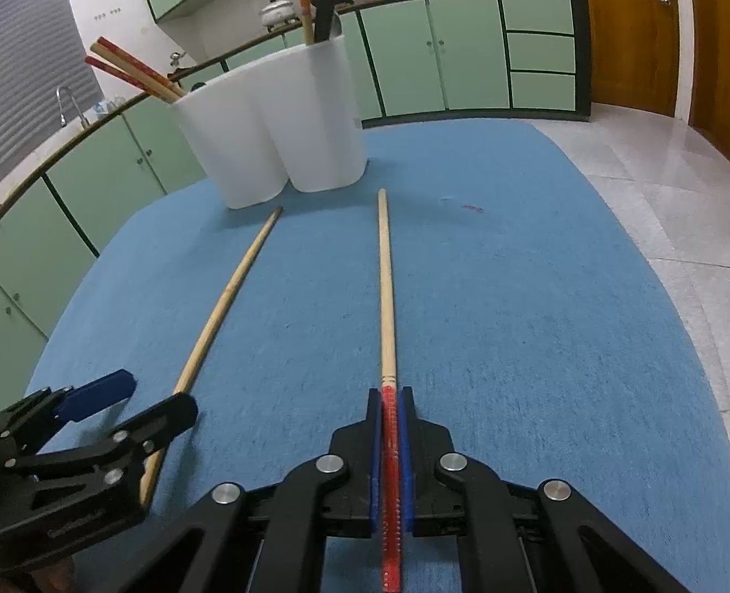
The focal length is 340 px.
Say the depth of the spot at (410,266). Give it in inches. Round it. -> About 7 in from the camera.
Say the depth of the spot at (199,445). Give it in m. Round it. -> It's roughly 0.14 m from the lens.
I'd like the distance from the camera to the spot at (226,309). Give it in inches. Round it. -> Maybe 8 in.
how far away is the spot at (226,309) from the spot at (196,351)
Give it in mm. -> About 34 mm apart.
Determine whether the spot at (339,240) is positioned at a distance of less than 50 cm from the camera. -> yes
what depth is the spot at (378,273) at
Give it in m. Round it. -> About 0.18 m from the camera.
